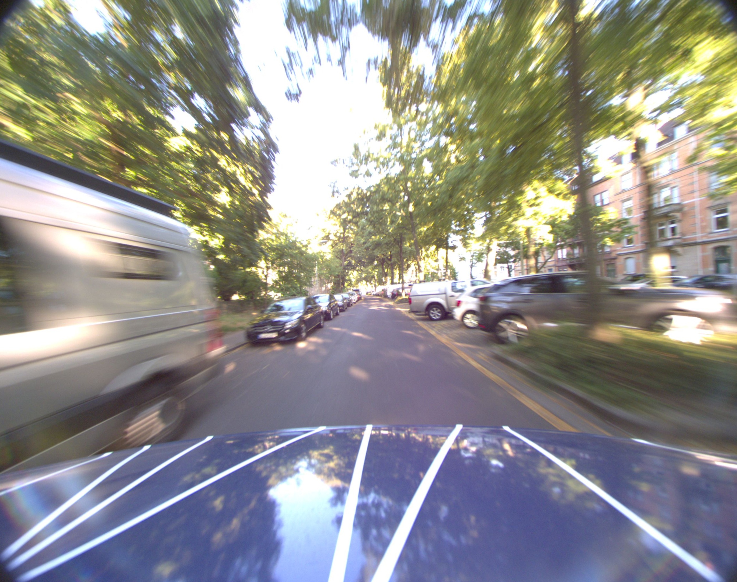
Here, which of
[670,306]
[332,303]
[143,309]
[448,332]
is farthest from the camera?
[332,303]

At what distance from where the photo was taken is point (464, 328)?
9.80 metres

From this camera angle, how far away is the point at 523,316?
588 cm

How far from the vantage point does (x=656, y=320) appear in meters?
4.83

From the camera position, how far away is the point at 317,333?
10774 mm

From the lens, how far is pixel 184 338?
3169 millimetres

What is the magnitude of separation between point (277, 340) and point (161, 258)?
5.32 metres

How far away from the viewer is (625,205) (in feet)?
117

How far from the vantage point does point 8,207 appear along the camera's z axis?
188cm

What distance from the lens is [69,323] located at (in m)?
2.05

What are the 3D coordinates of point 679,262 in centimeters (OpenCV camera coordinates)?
(3490, -313, 2952)

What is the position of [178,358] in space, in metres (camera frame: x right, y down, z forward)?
(-2.13, 0.76, 3.00)

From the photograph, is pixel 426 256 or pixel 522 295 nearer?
pixel 522 295

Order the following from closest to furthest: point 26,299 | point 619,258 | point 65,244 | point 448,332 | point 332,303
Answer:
point 26,299 < point 65,244 < point 448,332 < point 332,303 < point 619,258

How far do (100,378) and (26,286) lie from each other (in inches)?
32.8

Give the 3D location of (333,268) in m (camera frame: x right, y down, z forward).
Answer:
(-4.24, -2.72, 32.60)

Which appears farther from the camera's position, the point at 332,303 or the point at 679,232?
the point at 679,232

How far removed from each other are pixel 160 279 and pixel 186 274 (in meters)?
0.39

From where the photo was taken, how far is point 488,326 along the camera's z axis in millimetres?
6263

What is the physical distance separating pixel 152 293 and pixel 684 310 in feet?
26.8

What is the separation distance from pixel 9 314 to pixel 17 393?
504 millimetres

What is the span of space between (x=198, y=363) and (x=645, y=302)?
759 centimetres
